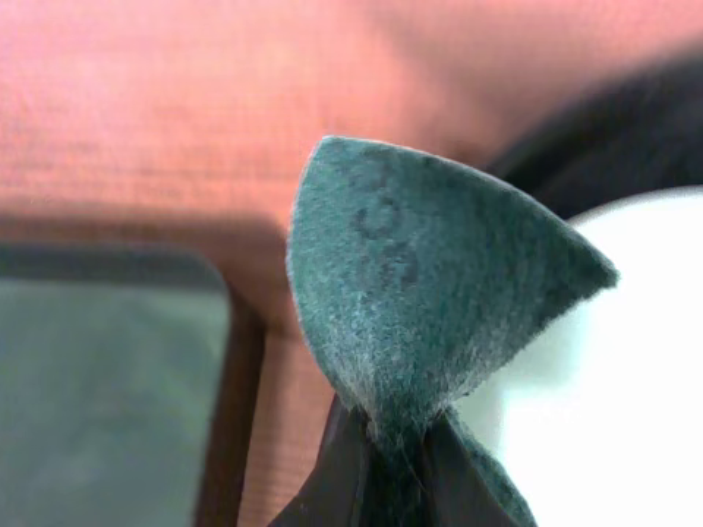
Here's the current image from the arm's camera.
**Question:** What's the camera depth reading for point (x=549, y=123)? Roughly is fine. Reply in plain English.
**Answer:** Looks like 7 in.

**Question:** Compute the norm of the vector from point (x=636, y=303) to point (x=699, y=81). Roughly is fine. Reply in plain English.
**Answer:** My estimate is 4 in.

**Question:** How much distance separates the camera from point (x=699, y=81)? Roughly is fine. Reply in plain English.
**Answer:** Its depth is about 7 in.

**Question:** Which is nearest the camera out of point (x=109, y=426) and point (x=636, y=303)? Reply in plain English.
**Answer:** Pretty sure it's point (x=636, y=303).

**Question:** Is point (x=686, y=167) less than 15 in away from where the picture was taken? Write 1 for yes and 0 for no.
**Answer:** 1

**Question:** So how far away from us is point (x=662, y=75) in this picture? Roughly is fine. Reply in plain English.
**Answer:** That's 7 in.

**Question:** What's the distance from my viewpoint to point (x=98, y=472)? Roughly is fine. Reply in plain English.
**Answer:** Approximately 7 in.

